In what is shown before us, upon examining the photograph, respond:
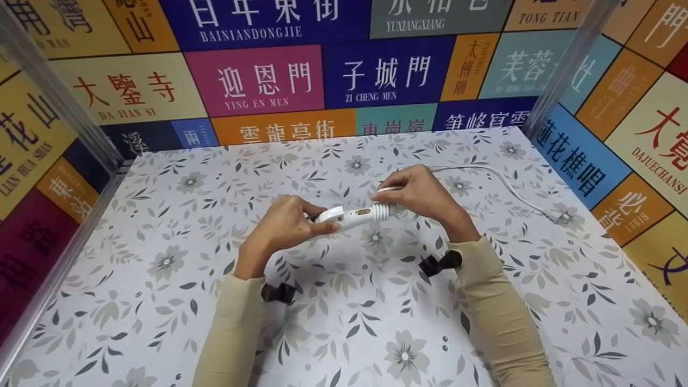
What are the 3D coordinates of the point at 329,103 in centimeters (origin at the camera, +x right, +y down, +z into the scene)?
(-2.1, -25.2, 75.3)

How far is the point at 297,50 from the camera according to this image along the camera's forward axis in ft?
2.127

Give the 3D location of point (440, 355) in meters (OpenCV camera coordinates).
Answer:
(0.164, 0.249, 0.449)

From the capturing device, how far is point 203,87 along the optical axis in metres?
0.695

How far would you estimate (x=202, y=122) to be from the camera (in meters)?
0.769

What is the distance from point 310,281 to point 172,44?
58.4 cm

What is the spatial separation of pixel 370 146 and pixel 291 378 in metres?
0.579

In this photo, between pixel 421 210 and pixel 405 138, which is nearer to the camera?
pixel 421 210

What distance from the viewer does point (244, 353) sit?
37.8 cm

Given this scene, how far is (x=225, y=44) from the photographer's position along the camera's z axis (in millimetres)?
624

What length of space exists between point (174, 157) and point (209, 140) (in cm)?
10.5

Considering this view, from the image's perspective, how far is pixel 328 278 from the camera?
537 mm

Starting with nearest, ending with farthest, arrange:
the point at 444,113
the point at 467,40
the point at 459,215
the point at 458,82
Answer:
the point at 459,215 → the point at 467,40 → the point at 458,82 → the point at 444,113

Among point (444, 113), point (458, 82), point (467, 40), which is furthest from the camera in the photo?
point (444, 113)

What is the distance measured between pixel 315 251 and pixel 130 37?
59.5cm

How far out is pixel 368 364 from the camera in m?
0.442

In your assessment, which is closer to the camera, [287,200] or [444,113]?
[287,200]

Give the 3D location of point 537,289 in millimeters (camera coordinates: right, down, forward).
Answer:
(368, 168, 520)

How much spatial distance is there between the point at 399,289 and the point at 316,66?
21.06 inches

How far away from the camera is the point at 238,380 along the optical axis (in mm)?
375

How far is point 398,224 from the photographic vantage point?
617mm

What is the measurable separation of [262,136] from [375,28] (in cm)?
40.1
